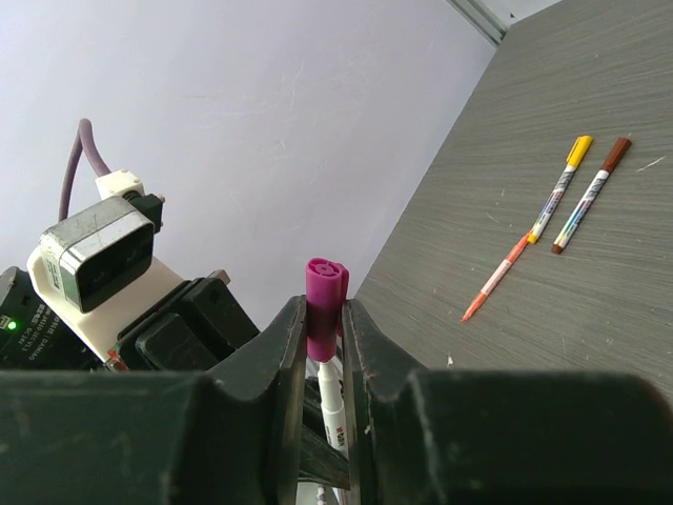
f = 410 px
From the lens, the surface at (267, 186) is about 77.7 centimeters away.
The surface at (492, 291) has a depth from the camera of 49.6 centimeters.
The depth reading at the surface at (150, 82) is 68.7 centimeters.
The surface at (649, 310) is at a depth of 33.6 centimeters.
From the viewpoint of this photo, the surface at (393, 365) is 8.5 centimeters away.
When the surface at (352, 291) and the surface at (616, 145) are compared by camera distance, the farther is the surface at (352, 291).
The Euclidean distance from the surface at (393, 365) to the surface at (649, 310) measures 35.4 centimeters.
